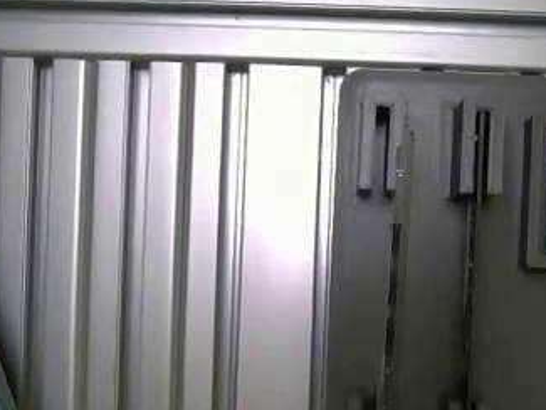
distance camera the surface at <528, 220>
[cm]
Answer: Roughly 24.1cm.
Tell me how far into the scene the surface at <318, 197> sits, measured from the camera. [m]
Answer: Roughly 0.268m.
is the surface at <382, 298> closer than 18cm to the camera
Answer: No.
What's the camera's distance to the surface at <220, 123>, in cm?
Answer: Roughly 27.3cm.
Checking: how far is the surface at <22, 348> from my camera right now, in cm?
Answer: Roughly 27.3cm.
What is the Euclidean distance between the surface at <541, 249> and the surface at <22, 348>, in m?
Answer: Roughly 0.209m.
